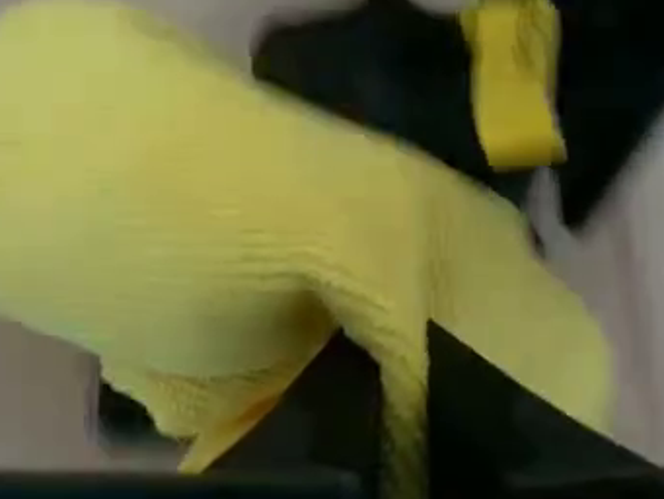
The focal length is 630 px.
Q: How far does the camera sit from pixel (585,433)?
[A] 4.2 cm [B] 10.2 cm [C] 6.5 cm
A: C
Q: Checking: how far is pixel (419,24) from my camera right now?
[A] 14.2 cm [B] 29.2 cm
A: A
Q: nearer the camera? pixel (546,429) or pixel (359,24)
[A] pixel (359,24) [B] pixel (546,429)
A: B
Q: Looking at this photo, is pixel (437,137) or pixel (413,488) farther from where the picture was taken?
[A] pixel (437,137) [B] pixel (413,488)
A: A
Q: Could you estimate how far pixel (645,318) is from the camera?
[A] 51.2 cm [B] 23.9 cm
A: B
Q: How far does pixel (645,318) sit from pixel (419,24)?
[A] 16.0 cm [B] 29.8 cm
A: A
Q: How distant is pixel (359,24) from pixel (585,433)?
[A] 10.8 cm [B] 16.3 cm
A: A
